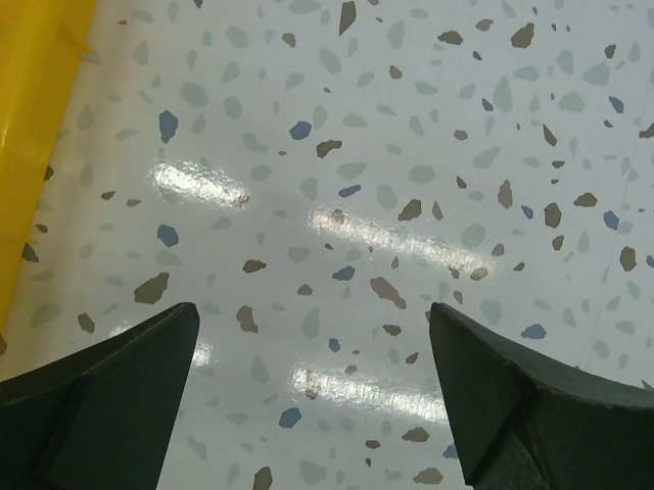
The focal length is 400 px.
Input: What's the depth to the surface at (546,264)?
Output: About 29.5 cm.
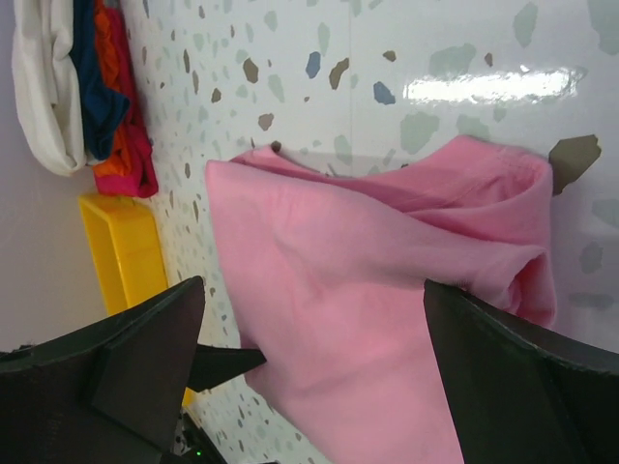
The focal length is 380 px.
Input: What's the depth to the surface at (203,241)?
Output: About 43.1 cm.
